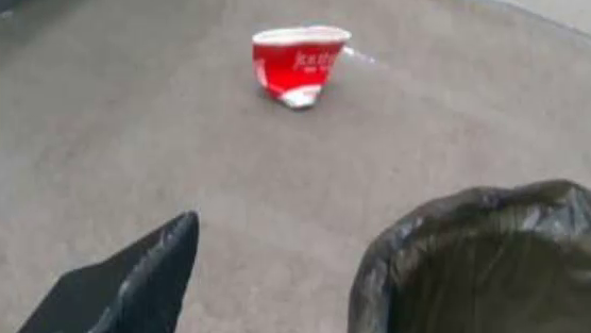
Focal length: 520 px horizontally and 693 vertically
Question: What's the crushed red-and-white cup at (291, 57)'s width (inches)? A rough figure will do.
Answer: 5 inches.

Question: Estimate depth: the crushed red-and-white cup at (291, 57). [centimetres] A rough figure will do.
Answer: 77 centimetres.

